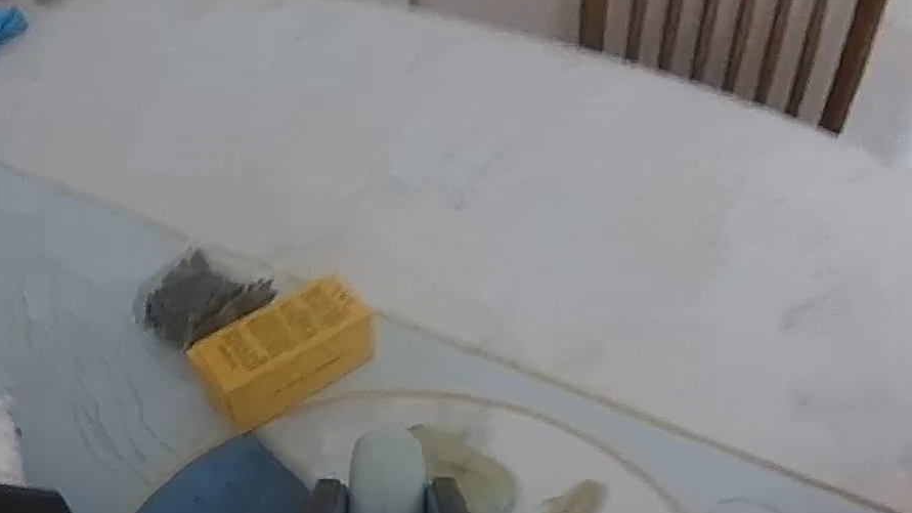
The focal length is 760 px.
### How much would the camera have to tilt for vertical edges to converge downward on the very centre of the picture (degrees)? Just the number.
48

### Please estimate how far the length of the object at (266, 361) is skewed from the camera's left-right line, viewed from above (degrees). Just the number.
41

